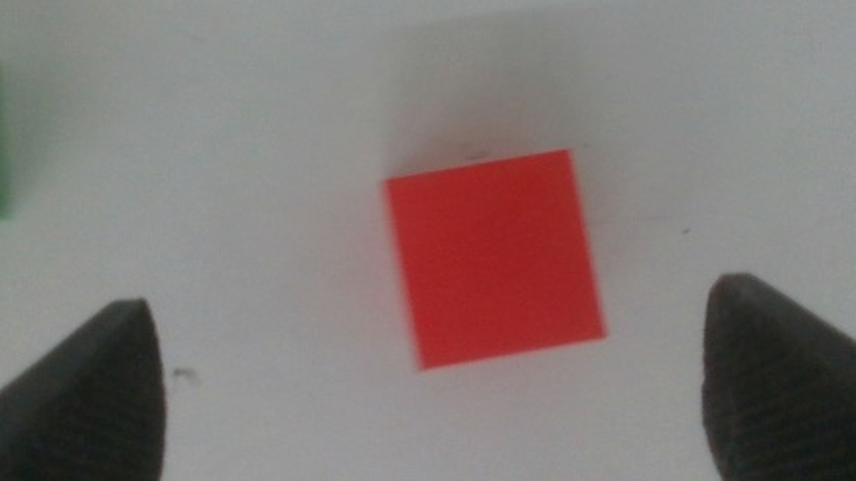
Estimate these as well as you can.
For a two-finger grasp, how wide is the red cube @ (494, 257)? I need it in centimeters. approximately 4.9 centimeters
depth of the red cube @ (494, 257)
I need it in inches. approximately 8.8 inches
